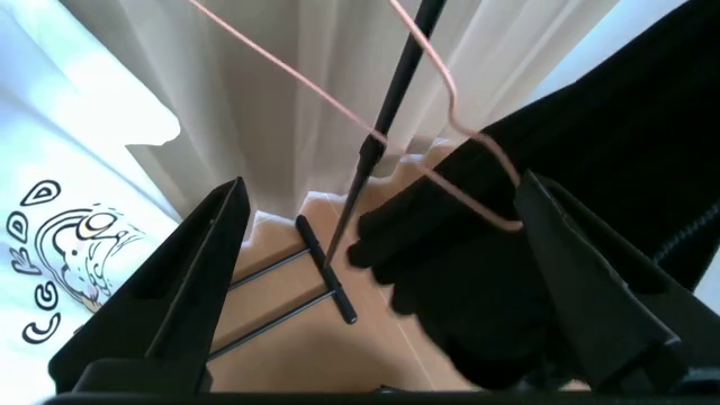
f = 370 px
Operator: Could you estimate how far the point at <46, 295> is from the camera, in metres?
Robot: 0.353 m
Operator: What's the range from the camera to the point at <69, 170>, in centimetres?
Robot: 36.6 cm
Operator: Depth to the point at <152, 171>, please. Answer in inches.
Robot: 26.2 in
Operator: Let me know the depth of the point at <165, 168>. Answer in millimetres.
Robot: 683 mm
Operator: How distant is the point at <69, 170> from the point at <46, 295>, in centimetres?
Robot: 12.4 cm
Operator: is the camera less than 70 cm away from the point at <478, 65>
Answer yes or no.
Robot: no
